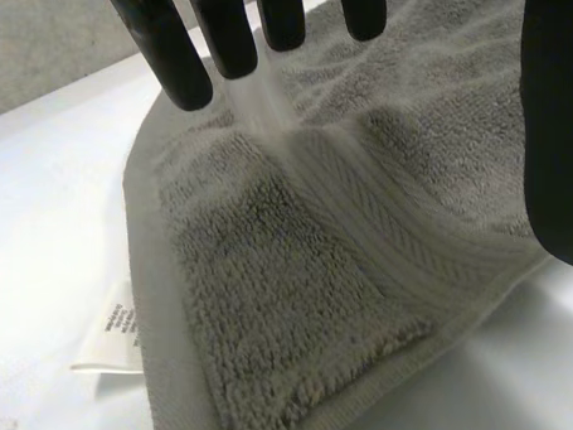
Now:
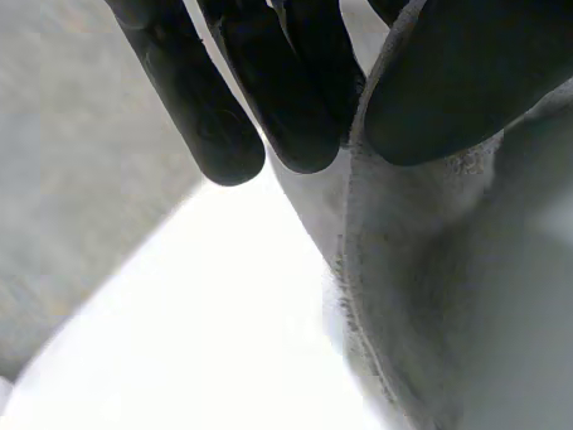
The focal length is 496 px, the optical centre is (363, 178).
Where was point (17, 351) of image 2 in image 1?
out of view
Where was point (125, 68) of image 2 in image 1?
out of view
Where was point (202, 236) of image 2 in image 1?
[25, 137]
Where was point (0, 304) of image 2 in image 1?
out of view
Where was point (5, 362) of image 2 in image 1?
out of view
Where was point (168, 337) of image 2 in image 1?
out of view
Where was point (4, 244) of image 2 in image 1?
out of view
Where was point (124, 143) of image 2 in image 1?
out of view
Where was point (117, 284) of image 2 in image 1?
out of view
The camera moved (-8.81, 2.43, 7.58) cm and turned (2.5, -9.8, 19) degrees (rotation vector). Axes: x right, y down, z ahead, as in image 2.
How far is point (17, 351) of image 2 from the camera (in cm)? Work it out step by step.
Same point in image 1: out of view, so can't triangulate
Depth by eye ≈ 55.4 cm
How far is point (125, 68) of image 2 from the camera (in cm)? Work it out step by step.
Same point in image 1: out of view, so can't triangulate
Depth by eye ≈ 55.0 cm
